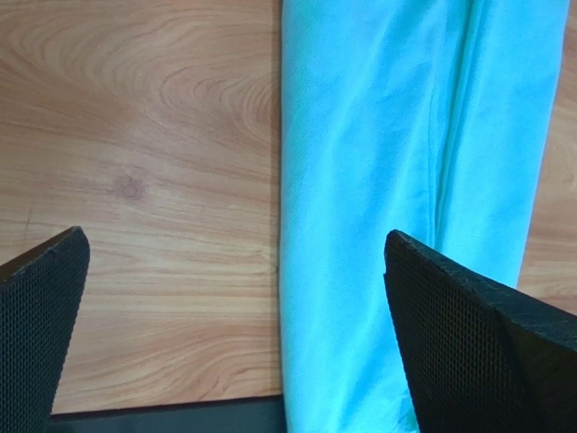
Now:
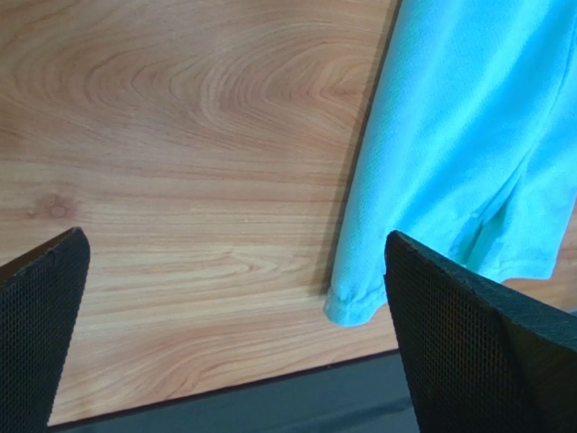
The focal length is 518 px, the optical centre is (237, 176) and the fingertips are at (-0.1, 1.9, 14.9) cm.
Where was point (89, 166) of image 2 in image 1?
[157, 155]
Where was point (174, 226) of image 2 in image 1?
[217, 219]
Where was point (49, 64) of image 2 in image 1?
[138, 70]
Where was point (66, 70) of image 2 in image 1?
[149, 75]
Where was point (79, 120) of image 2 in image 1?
[153, 116]
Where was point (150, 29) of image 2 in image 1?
[210, 51]
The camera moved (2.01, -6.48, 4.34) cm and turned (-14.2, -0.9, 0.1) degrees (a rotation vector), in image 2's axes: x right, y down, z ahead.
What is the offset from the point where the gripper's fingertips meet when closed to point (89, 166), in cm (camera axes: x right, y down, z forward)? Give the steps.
In image 1: (157, 155)
Lens distortion: small
Without the rotation = (157, 155) rotated by (14.2, 0.9, -0.1) degrees = (162, 23)
Disparity in y = 23 − 166 = -143 px
Pixels from centre = 23 − 176 = -153 px
Depth = (focal length × move down − pixels from centre × move ahead) ÷ disparity = (518 × (-6.48) − (-153) × 4.34) ÷ (-143) = (-3356.64 − (-664.02)) ÷ (-143) = -2692.62 ÷ (-143) = 18.8 cm
Right of the camera = (x − centre x) × depth ÷ focal length = (89 − 237) × 18.8 ÷ 518 = -5.4 cm
Down from the camera = (y − centre y) × depth ÷ focal length = (166 − 176) × 18.8 ÷ 518 = -0.4 cm
Offset = (right, down, depth) − fingertips = (-5.4, -0.4, 18.8) − (-0.1, 1.9, 14.9) = (-5.3, -2.3, 3.9) cm
Would closing now pinch that exact spot? no
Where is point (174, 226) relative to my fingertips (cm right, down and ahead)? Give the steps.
In image 1: (217, 219)
Lens distortion: small
Without the rotation = (217, 219) rotated by (14.2, 0.9, -0.1) degrees = (225, 90)
Disparity in y = 90 − 226 = -136 px
Pixels from centre = 90 − 176 = -86 px
Depth = (focal length × move down − pixels from centre × move ahead) ÷ disparity = (518 × (-6.48) − (-86) × 4.34) ÷ (-136) = (-3356.64 − (-373.24)) ÷ (-136) = -2983.4 ÷ (-136) = 21.9 cm
Right of the camera = (x − centre x) × depth ÷ focal length = (174 − 237) × 21.9 ÷ 518 = -2.7 cm
Down from the camera = (y − centre y) × depth ÷ focal length = (226 − 176) × 21.9 ÷ 518 = 2.1 cm
Offset = (right, down, depth) − fingertips = (-2.7, 2.1, 21.9) − (-0.1, 1.9, 14.9) = (-2.6, 0.2, 7.0) cm
Would closing now pinch that exact spot? no
